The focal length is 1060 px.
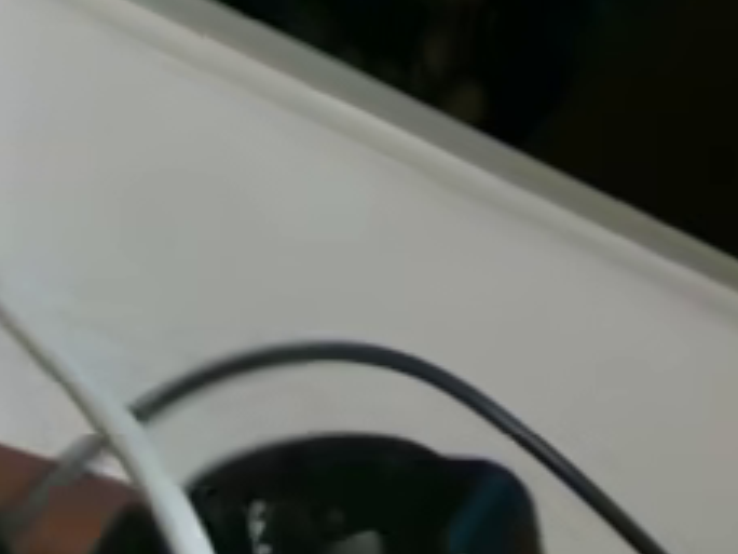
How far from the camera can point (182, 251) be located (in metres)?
0.711

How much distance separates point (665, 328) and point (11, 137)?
51.7 centimetres

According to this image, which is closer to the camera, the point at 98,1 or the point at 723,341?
the point at 98,1

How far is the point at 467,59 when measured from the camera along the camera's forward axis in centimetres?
83.8

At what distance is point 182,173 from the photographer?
2.204 feet

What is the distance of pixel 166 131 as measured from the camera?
0.651m

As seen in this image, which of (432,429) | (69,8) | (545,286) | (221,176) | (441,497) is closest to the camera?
(441,497)

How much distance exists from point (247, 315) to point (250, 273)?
0.125 ft

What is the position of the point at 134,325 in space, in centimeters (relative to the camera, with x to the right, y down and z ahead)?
(-16.9, 3.5, 74.2)

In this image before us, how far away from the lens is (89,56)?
607mm

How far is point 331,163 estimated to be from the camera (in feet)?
2.278

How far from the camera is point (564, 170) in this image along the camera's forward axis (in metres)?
0.910

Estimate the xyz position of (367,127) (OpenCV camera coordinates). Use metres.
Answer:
(-0.003, -0.097, 0.685)

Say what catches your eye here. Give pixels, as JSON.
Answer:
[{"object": "cable", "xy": [30, 325]}]

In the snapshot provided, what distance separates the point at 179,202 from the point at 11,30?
161 millimetres

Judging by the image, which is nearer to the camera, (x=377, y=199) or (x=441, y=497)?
(x=441, y=497)

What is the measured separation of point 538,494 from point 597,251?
10.40 inches

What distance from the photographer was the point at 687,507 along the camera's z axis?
100.6 cm
